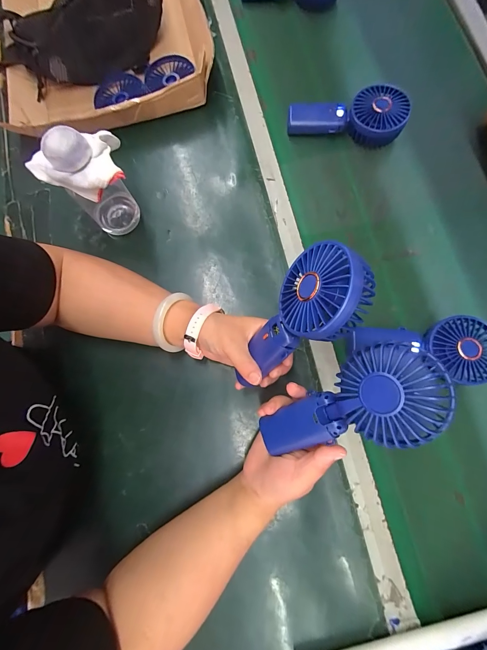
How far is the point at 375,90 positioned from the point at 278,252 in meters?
0.31

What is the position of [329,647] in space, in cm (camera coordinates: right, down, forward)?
(9.6, 35.8, 32.1)

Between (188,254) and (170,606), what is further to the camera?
(188,254)

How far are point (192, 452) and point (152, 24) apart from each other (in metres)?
0.69

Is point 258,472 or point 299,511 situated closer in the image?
point 258,472

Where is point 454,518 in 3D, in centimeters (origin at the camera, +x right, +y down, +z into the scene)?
(28.9, 26.5, 39.5)

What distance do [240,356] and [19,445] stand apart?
0.681ft

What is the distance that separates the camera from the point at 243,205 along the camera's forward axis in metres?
0.44

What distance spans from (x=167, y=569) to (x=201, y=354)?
221mm

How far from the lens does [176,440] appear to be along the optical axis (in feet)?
1.23

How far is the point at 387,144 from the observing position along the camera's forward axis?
475 mm

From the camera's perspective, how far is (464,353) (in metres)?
0.36

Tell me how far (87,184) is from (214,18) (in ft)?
1.45

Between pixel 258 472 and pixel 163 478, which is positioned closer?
pixel 258 472

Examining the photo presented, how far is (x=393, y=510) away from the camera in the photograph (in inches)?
16.82

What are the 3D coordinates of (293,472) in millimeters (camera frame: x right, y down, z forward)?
(50, 145, 285)

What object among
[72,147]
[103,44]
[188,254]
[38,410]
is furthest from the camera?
[103,44]

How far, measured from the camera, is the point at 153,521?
35.8 cm

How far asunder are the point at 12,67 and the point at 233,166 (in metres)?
0.38

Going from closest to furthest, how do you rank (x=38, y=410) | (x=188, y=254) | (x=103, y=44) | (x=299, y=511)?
(x=38, y=410), (x=299, y=511), (x=188, y=254), (x=103, y=44)

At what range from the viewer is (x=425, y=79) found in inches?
21.98

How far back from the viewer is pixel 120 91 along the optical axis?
472mm

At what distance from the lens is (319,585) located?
0.33 metres
